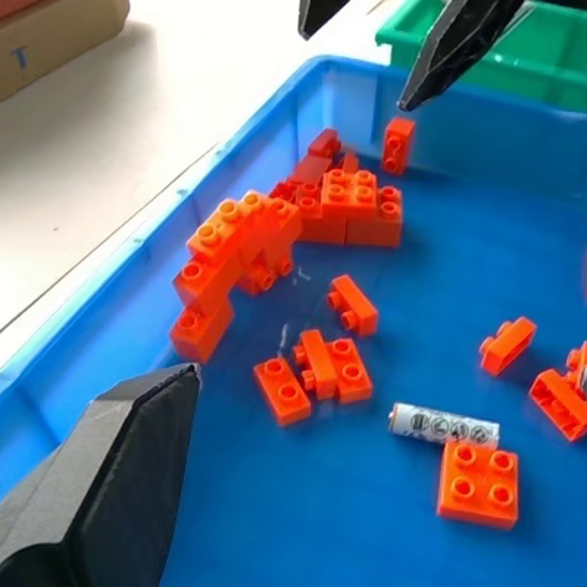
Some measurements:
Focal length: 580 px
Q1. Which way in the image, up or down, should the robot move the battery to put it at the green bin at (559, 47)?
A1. Up

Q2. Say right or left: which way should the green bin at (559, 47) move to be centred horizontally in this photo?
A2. Left

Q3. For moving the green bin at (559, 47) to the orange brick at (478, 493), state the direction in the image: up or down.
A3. Down

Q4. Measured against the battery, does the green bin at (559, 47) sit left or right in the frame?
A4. Right

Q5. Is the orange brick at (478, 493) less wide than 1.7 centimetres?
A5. No

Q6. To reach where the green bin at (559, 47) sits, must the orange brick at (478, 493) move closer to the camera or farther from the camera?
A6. Farther

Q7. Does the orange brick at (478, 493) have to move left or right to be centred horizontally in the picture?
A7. Left

